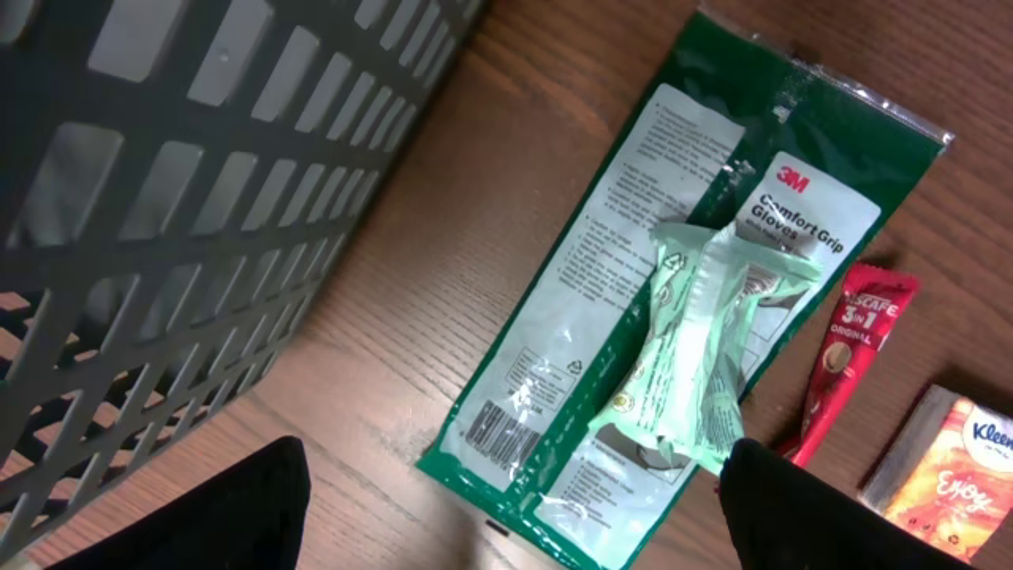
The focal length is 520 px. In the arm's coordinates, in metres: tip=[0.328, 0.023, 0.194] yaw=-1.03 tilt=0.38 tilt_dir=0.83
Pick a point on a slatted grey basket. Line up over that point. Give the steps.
Slatted grey basket: pixel (209, 116)
Going straight down, the gripper lands at: (546, 315)
Gap right in the image ~ -0.069 m
Gap up in the image ~ 0.069 m
Image right, in the arm's axes = (cos(yaw), sin(yaw)) = (cos(-1.03), sin(-1.03)) = (0.515, -0.857)
Image up, in the arm's axes = (-sin(yaw), cos(yaw)) = (0.857, 0.515)
Move = gap right * image right + gap up * image up = -0.069 * (0.515, -0.857) + 0.069 * (0.857, 0.515) = (0.024, 0.095) m
New position = tip + move = (0.328, 0.023) + (0.024, 0.095) = (0.352, 0.118) m
Distance to move = sqrt(0.024**2 + 0.095**2) = 0.098 m
Lined up to begin with (within 0.02 m)? 0.098 >= 0.02, so no
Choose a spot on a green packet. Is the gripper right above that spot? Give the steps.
Green packet: pixel (673, 409)
Going straight down, the gripper lands at: (546, 315)
Gap right in the image ~ 0.063 m
Gap up in the image ~ -0.038 m
Image right, in the arm's axes = (cos(yaw), sin(yaw)) = (cos(-1.03), sin(-1.03)) = (0.515, -0.857)
Image up, in the arm's axes = (-sin(yaw), cos(yaw)) = (0.857, 0.515)
Move = gap right * image right + gap up * image up = 0.063 * (0.515, -0.857) + (-0.038) * (0.857, 0.515) = (0.000, -0.074) m
New position = tip + move = (0.328, 0.023) + (0.000, -0.074) = (0.328, -0.051) m
Distance to move = sqrt(0.000**2 + (-0.074)**2) = 0.074 m
Lined up (within 0.02 m)? 0.074 >= 0.02, so no
